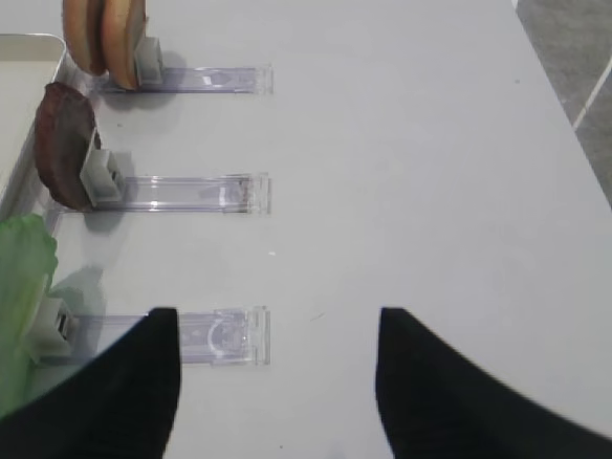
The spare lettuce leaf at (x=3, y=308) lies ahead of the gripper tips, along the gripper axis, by 0.120 m.
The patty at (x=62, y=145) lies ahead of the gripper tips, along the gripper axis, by 0.216 m.
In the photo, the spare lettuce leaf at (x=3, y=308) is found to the left of the gripper.
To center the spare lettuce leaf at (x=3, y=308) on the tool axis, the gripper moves 0.135 m to the left and 0.059 m down.
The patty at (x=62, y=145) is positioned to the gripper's left.
